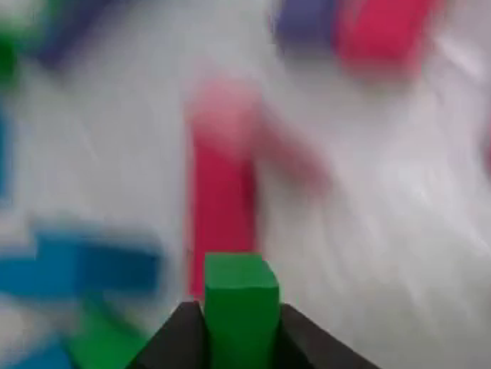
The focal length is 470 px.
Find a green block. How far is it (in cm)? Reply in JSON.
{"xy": [106, 344], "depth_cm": 22.9}
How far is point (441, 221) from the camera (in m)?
0.17
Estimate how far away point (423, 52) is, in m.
0.18
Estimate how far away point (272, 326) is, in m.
0.09
